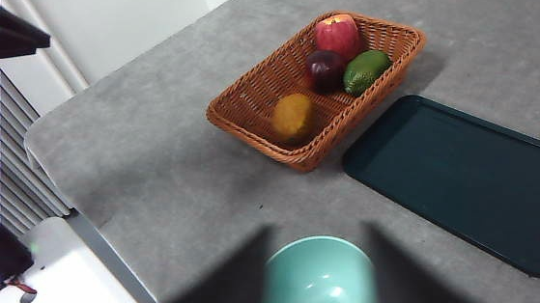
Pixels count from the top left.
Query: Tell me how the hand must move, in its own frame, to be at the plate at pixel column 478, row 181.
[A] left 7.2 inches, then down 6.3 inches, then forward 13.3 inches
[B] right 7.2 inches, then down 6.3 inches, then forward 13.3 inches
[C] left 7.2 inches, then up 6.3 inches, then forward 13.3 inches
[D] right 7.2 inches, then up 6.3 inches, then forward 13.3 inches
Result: [B]
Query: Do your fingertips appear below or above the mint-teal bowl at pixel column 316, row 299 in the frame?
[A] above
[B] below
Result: [A]
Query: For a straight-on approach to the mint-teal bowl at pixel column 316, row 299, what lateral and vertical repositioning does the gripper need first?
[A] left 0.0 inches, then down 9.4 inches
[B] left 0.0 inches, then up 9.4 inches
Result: [A]
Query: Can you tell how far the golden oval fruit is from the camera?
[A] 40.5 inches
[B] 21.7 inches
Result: [B]
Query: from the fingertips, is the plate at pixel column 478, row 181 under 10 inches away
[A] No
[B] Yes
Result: [A]
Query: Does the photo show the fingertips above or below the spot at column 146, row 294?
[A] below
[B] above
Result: [B]
